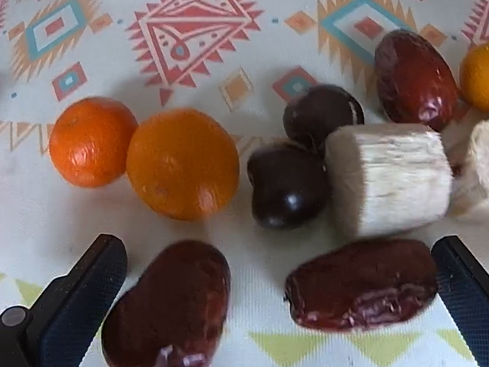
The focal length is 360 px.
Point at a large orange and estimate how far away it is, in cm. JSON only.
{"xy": [181, 154], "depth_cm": 9.7}
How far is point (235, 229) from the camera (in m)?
0.118
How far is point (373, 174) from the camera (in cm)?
9.0
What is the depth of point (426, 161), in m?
0.092
